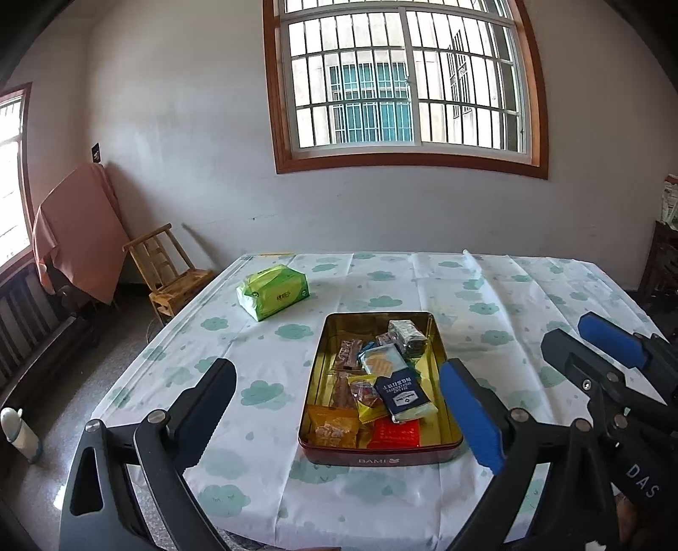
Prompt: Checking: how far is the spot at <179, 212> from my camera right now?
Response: Roughly 152.8 centimetres from the viewpoint.

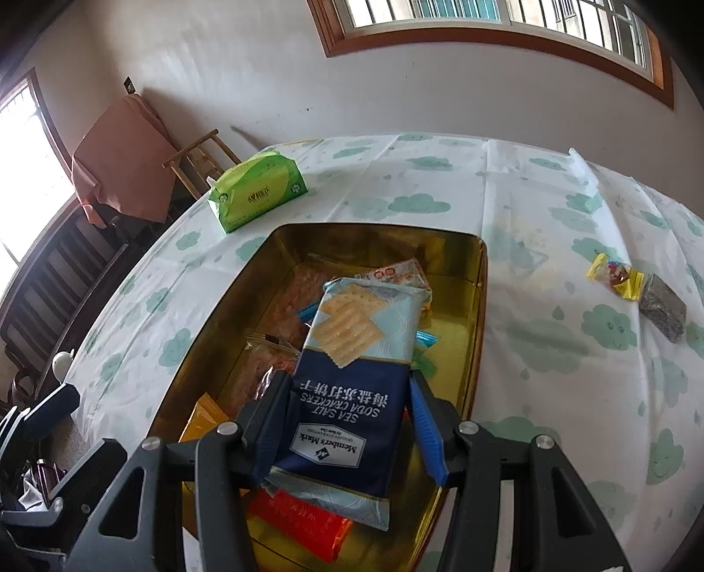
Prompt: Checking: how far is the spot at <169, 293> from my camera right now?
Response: Roughly 31.0 centimetres from the viewpoint.

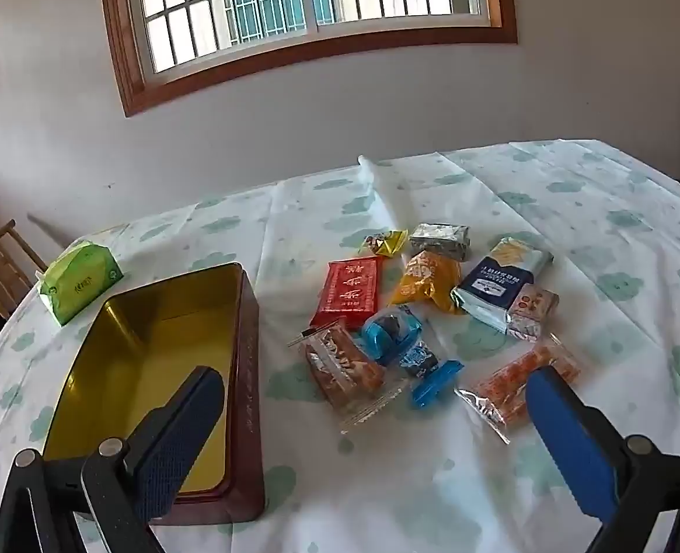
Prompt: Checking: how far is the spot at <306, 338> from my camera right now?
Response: Roughly 30.2 centimetres from the viewpoint.

